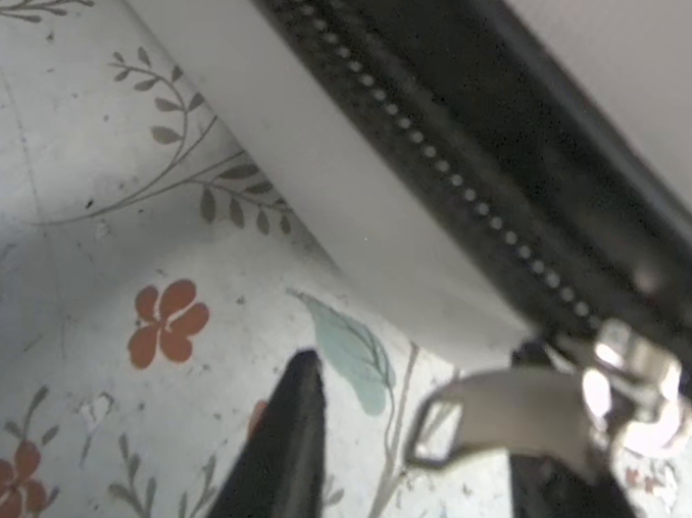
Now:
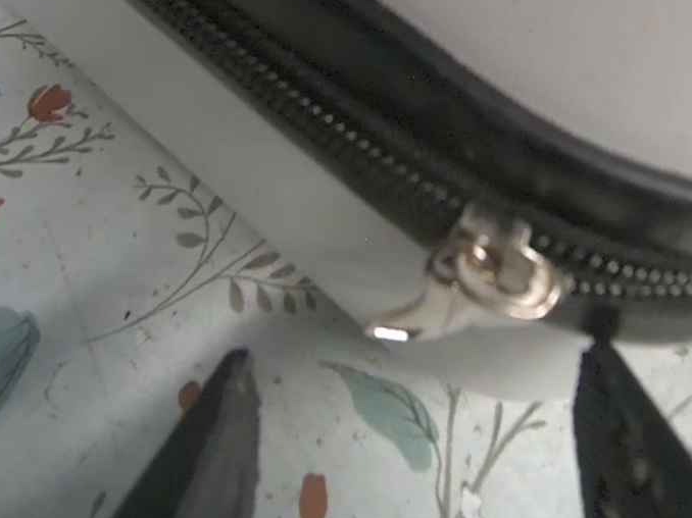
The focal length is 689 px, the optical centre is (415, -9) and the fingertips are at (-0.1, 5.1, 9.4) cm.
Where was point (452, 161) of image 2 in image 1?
[591, 260]
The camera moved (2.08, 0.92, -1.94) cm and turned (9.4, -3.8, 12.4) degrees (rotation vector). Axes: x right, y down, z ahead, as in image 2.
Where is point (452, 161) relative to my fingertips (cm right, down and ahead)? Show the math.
Match in image 1: (591, 260)
Lens distortion: small
With the camera's turn undone = (591, 260) rotated by (-9.4, 3.8, -12.4) degrees = (729, 352)
Disparity in x = 729 - 452 = 277 px
Pixels from centre = 729 - 415 = 314 px
Depth = (focal length * move right - pixels from centre * move ahead) / disparity = (689 * 2.08 - 314 * (-1.94)) / 277 = (1433.12 - (-609.16)) / 277 = 2042.28 / 277 = 7.4 cm
Right of the camera = (x - centre x) * depth / focal length = (452 - 415) * 7.4 / 689 = 0.4 cm
Down from the camera = (y - centre y) * depth / focal length = (161 - (-9)) * 7.4 / 689 = 1.8 cm
From the fingertips = (right, down, depth) - fingertips = (0.4, 1.8, 7.4) - (-0.1, 5.1, 9.4) = (0.5, -3.3, -2.0) cm
Between the fingers? no
